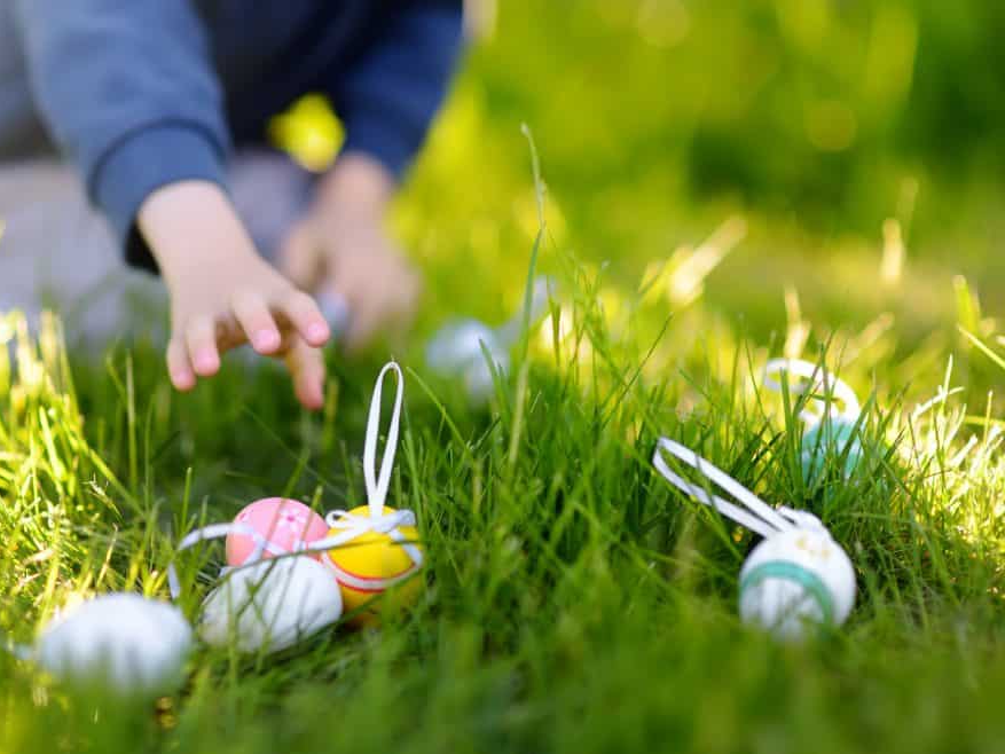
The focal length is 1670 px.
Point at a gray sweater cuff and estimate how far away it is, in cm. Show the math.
Position in the image: (148, 175)
Opposite edges: (111, 224), (194, 127)
Apparent size = sqrt((194 - 111)^2 + (224 - 127)^2) = 128 px
Real size: about 6.8 cm
Depth = focal length * real size / apparent size = 1670 * 6.8 / 128 = 88.7 cm
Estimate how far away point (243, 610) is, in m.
0.641
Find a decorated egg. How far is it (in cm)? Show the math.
Position in the image: (118, 644)
Opposite edges: (36, 644), (189, 644)
Apparent size = 189 - 36 = 153 px
Real size: about 5.6 cm
Depth = focal length * real size / apparent size = 1670 * 5.6 / 153 = 61.1 cm
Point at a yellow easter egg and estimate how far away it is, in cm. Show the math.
Position in the image: (373, 567)
Opposite edges: (353, 621), (395, 510)
Apparent size = sqrt((395 - 353)^2 + (621 - 510)^2) = 119 px
Real size: about 4.9 cm
Depth = focal length * real size / apparent size = 1670 * 4.9 / 119 = 68.8 cm
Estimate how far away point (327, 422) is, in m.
0.884
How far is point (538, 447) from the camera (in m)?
0.709
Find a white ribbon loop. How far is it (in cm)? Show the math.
Position in the image: (391, 442)
Opposite edges: (373, 517), (390, 361)
Apparent size = sqrt((390 - 373)^2 + (517 - 361)^2) = 157 px
Real size: about 6.5 cm
Depth = focal length * real size / apparent size = 1670 * 6.5 / 157 = 69.1 cm
